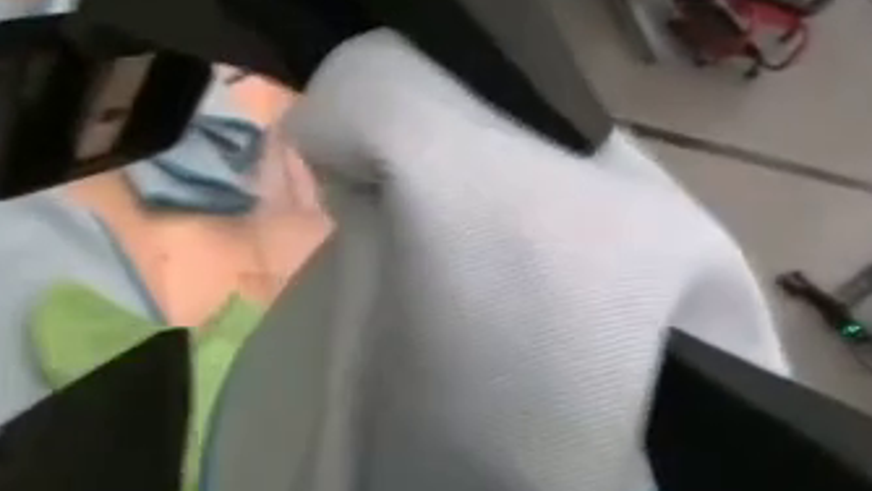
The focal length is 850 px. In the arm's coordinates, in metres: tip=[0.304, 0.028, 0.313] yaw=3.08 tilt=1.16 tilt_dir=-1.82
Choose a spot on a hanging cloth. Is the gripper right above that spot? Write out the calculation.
Hanging cloth: pixel (481, 343)
Where the gripper would land: (410, 364)
Error right in the picture ≈ -0.002 m
Error up in the picture ≈ -0.010 m (as if seen from straight overhead; perspective puts the point's pixel above the landing spot)
Picture right, in the arm's axes = (cos(yaw), sin(yaw)) = (cos(3.08), sin(3.08)) = (-0.998, 0.062)
Picture up, in the arm's axes = (-sin(yaw), cos(yaw)) = (-0.062, -0.998)
Move = error right × picture right + error up × picture up = -0.002 × (-0.998, 0.062) + (-0.010) × (-0.062, -0.998) = (0.003, 0.010) m
New position = tip + move = (0.304, 0.028) + (0.003, 0.010) = (0.307, 0.038) m
Distance to move = √(0.003² + 0.010²) = 0.010 m
Lined up (within 0.02 m)? 0.010 < 0.02, so yes
